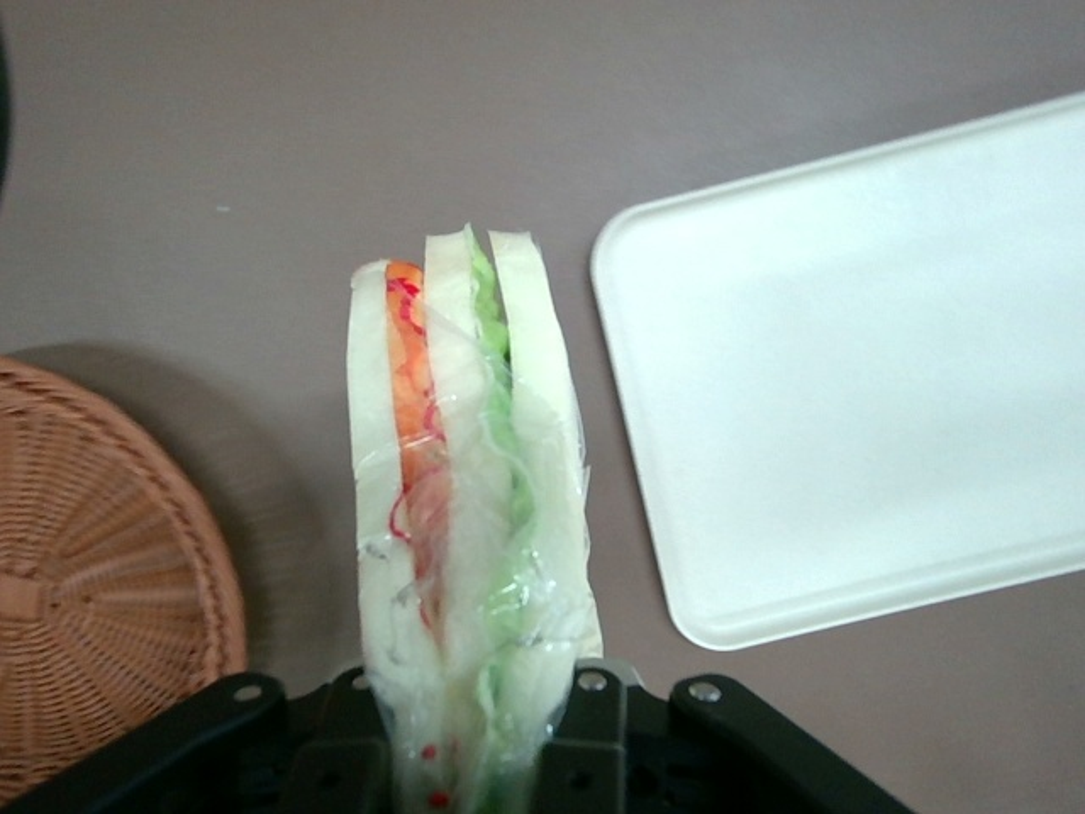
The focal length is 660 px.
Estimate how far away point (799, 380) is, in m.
0.380
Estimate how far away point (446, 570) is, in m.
0.116
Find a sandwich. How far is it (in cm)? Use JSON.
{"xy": [461, 511], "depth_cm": 12.1}
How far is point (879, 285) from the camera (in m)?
0.372
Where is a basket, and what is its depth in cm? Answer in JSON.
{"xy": [94, 568], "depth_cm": 38.0}
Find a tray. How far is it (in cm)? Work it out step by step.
Pixel: (865, 375)
Edges: (831, 158), (934, 602)
Size in the image = √((934 - 831)² + (602 - 158)²) = 456 px
True size ≈ 27.1 cm
Distance = focal length · true size / size in the image = 660 · 27.1 / 456 = 39.2 cm
